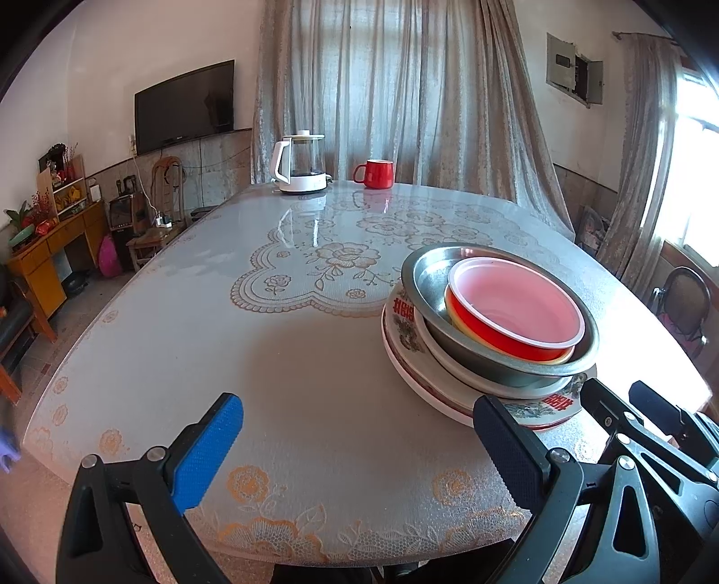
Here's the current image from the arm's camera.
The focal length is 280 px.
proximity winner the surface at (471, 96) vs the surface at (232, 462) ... the surface at (232, 462)
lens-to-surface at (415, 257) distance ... 8.5in
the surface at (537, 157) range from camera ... 57.6in
